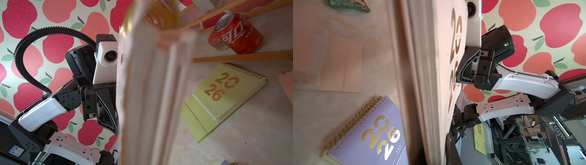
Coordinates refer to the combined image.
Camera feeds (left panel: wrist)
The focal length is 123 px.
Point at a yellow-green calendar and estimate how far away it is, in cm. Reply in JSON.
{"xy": [226, 95], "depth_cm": 33.1}
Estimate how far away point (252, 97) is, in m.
0.29
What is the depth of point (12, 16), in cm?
61.4
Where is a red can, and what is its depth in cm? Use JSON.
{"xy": [237, 34], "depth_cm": 31.6}
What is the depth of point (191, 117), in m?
0.40
